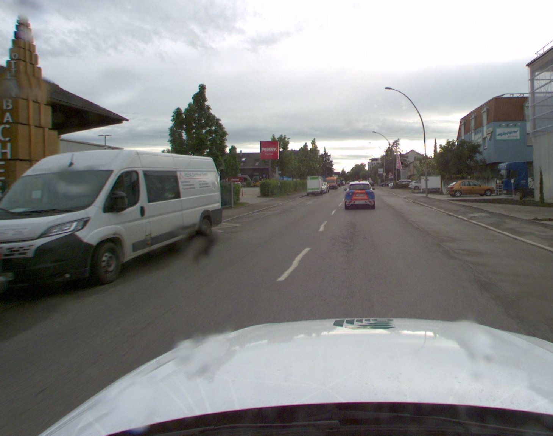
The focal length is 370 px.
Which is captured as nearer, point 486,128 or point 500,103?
point 500,103

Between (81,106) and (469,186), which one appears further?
(469,186)

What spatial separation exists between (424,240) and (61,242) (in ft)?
24.0

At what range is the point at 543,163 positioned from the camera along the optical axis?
2733 centimetres

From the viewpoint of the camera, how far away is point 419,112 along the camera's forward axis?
1200 inches

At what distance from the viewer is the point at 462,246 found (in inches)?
305

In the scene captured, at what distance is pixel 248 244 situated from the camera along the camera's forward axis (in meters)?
10.3

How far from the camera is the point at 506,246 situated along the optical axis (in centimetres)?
767

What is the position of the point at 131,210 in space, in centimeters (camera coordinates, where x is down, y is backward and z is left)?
(-18, -784, 263)

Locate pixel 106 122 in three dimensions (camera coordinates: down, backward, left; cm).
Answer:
(-529, -2232, 895)

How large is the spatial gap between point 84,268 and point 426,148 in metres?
29.5

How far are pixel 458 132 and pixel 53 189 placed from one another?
56155 mm

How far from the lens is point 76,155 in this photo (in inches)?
318

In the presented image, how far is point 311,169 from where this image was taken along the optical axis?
6675cm

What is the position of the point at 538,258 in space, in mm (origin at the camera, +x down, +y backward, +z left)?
(816, -6241, -4990)

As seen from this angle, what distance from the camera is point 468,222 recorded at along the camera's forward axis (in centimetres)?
1233

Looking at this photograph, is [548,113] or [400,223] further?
[548,113]

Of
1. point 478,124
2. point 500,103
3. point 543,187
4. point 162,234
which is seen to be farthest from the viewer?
point 478,124

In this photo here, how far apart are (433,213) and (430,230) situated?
20.8 feet

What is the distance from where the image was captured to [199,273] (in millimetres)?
7221

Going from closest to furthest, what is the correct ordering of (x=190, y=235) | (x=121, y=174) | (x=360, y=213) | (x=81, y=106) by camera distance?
(x=121, y=174) → (x=190, y=235) → (x=360, y=213) → (x=81, y=106)

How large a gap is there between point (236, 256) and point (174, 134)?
22030 mm

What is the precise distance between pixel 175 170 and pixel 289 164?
40.0 metres
